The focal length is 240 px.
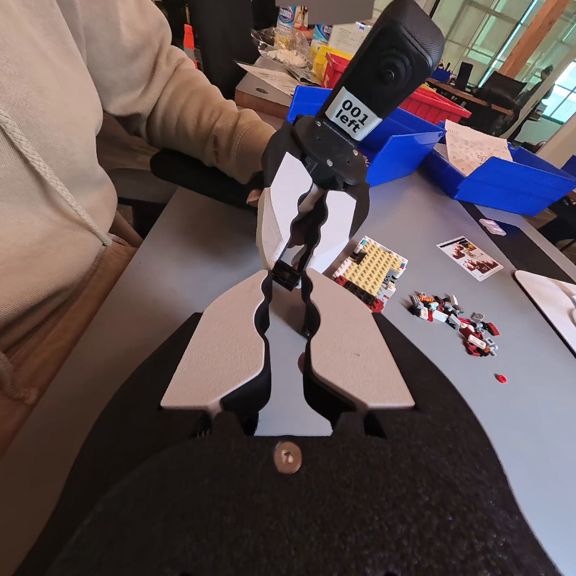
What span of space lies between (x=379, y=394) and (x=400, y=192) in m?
0.54

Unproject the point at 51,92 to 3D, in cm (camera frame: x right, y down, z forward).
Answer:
(-14.8, -12.2, 15.1)

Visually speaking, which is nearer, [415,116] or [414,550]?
[414,550]

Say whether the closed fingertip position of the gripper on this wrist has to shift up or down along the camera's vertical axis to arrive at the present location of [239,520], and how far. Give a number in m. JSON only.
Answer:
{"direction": "down", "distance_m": 0.048}

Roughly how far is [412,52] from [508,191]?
0.60 m

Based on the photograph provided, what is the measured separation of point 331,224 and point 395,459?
0.15 meters

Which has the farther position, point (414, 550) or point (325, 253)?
point (325, 253)

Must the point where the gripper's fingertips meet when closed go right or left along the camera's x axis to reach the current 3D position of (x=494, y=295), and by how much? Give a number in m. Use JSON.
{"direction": "right", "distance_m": 0.295}

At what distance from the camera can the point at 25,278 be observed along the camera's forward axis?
14.8cm

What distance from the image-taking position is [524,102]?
12.811 ft

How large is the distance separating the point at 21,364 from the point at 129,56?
0.30 meters

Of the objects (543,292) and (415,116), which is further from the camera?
(415,116)

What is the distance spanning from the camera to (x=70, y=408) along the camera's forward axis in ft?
0.48

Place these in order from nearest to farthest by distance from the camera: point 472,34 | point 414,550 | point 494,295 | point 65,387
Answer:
point 414,550
point 65,387
point 494,295
point 472,34

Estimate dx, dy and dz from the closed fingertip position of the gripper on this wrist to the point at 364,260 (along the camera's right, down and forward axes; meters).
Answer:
(0.091, -0.024, 0.140)

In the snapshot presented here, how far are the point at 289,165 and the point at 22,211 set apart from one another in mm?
174

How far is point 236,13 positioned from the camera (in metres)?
0.92

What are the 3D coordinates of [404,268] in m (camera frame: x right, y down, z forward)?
(0.145, -0.024, 0.302)

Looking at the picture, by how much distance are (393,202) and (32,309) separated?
514mm

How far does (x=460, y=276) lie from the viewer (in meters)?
0.35

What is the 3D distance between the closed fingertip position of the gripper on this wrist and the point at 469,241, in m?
0.45

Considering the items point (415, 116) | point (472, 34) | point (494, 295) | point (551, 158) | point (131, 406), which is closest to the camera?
point (131, 406)

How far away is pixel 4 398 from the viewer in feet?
0.50

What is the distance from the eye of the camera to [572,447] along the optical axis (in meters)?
0.22

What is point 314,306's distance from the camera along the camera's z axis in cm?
9.9

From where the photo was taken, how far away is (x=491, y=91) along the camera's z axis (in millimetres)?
2454

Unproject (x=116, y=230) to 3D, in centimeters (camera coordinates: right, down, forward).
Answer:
(-21.0, -7.0, 29.5)
